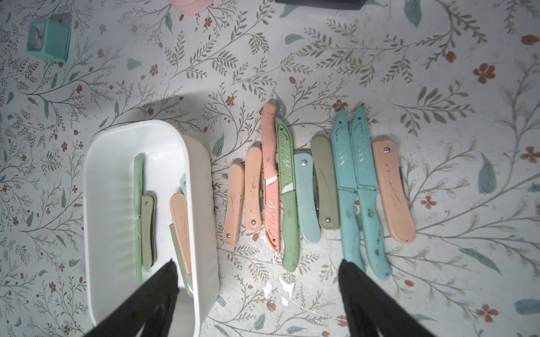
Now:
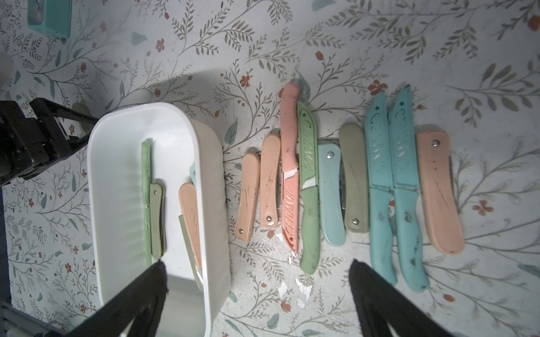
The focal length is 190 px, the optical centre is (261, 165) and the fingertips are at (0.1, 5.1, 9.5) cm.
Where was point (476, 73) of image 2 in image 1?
[413, 94]
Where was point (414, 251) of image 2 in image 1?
[377, 243]
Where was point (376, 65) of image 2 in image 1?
[338, 87]
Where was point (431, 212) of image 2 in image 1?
[387, 208]
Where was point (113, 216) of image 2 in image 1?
[106, 228]
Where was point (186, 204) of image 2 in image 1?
[176, 213]
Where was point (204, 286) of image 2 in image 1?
[193, 290]
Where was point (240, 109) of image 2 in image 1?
[226, 125]
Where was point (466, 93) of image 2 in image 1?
[407, 110]
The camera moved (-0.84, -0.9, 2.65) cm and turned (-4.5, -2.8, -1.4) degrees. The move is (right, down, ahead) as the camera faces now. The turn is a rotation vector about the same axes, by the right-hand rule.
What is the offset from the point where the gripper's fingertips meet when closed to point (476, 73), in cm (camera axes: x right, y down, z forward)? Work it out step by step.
In image 1: (413, 94)
Lens distortion: small
With the camera's turn undone = (413, 94) rotated by (4.5, 2.8, 1.4) degrees = (436, 77)
Parallax in x = 436 - 476 = -40 px
Pixels from centre = 436 - 261 = 175 px
Depth = (focal length × move right - pixels from centre × move ahead) / parallax = (190 × (-0.84) - 175 × 2.65) / (-40) = (-159.6 - 463.75) / (-40) = -623.35 / (-40) = 15.6 cm
Right of the camera ≈ 17.7 cm
Down from the camera ≈ -7.0 cm
From the fingertips = (right, down, depth) - fingertips = (17.7, -7.0, 15.6) - (0.1, 5.1, 9.5) = (17.6, -12.1, 6.1) cm
Between the fingers? no
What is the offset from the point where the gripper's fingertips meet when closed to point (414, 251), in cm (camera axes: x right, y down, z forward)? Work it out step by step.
In image 1: (377, 243)
Lens distortion: small
With the camera's turn undone = (377, 243) rotated by (4.5, 2.8, 1.4) degrees = (385, 231)
Parallax in x = 385 - 414 = -29 px
Pixels from centre = 385 - 261 = 124 px
Depth = (focal length × move right - pixels from centre × move ahead) / parallax = (190 × (-0.84) - 124 × 2.65) / (-29) = (-159.6 - 328.6) / (-29) = -488.2 / (-29) = 16.8 cm
Right of the camera ≈ 13.6 cm
Down from the camera ≈ 7.2 cm
From the fingertips = (right, down, depth) - fingertips = (13.6, 7.2, 16.8) - (0.1, 5.1, 9.5) = (13.5, 2.1, 7.3) cm
Between the fingers? no
